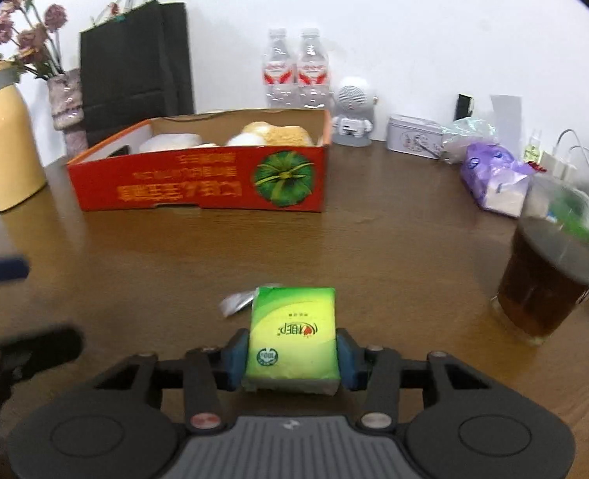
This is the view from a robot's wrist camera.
**Question:** What's the 3D distance the surface at x=217, y=281 to the surface at x=186, y=157?
**Answer:** Approx. 13.4 centimetres

**Question:** Who's closer to the camera, the surface at x=391, y=100 or the surface at x=419, y=184?
**Answer:** The surface at x=419, y=184

**Question:** Estimate the real-world distance between the surface at x=154, y=329 and the surface at x=95, y=218.
**Answer:** Approx. 22.0 centimetres

**Question:** Given the surface at x=154, y=329 and the surface at x=186, y=157, return the one closer to the camera.
**Answer:** The surface at x=154, y=329

**Question:** Is the surface at x=95, y=218 nearer the camera than the surface at x=349, y=147 is? Write 1 for yes and 0 for no.
**Answer:** 1

**Question:** How far is the surface at x=217, y=281 from me, looking through this camera?
**Answer:** Approx. 21.3 centimetres

